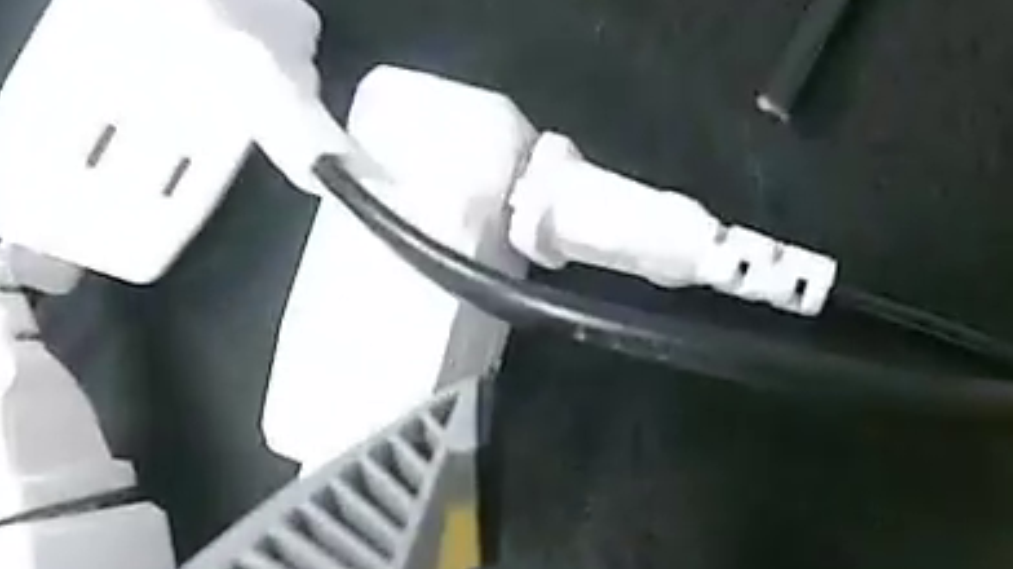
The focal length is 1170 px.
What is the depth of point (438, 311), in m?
0.140
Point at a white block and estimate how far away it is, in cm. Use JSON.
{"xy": [381, 275], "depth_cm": 14.1}
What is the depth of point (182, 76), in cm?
15.5
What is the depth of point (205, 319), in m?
0.176
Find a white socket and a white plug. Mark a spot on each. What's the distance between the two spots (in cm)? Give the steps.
White socket: at (138, 91), depth ~ 15.7 cm
White plug: at (652, 239), depth ~ 14.3 cm
Difference in the image plane ~ 7.0 cm
Depth difference = 15.7 - 14.3 = 1.4 cm
Distance = sqrt(difference in the image plane**2 + depth difference**2) = sqrt(7.0**2 + 1.4**2) = 7.1 cm
